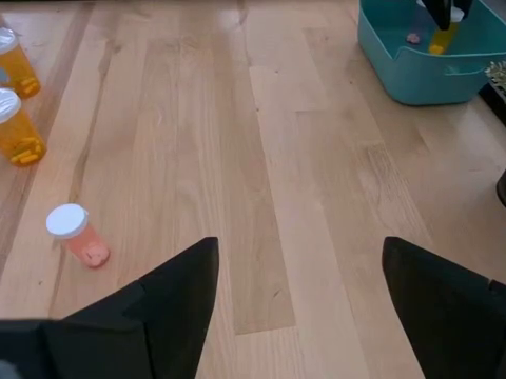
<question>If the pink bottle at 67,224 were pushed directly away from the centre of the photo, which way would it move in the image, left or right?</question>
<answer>left</answer>
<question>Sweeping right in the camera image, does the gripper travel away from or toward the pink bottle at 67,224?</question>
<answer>away from</answer>
